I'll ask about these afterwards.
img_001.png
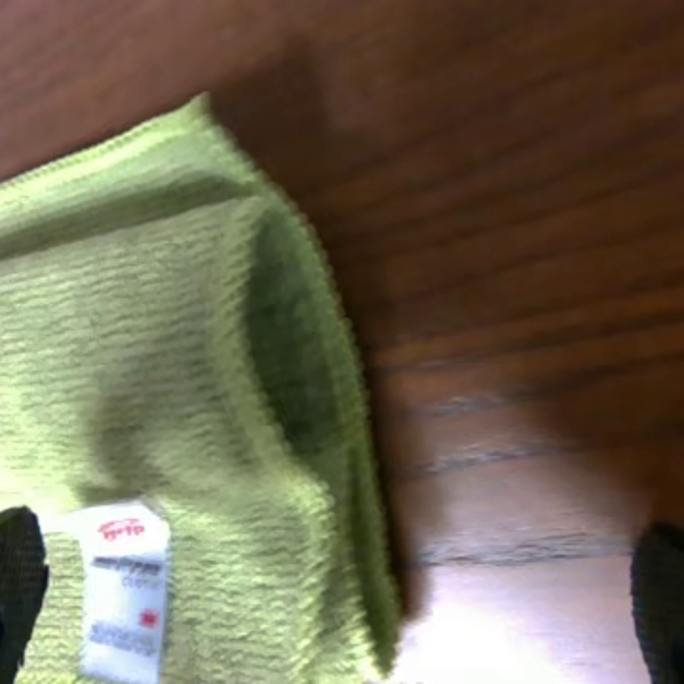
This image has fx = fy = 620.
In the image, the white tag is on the left.
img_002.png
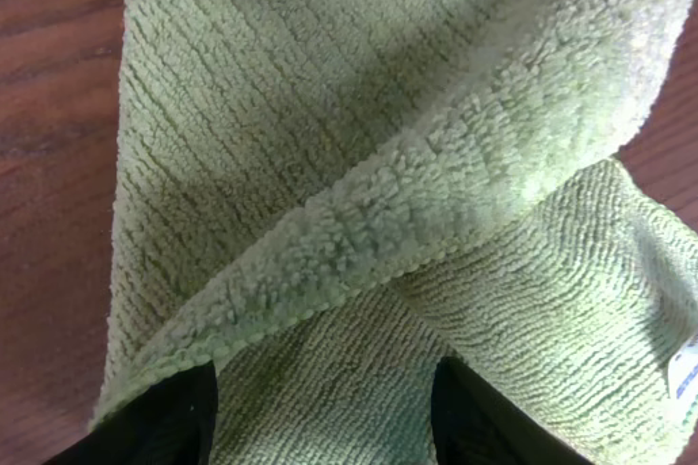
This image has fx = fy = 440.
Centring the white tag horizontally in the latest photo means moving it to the left.
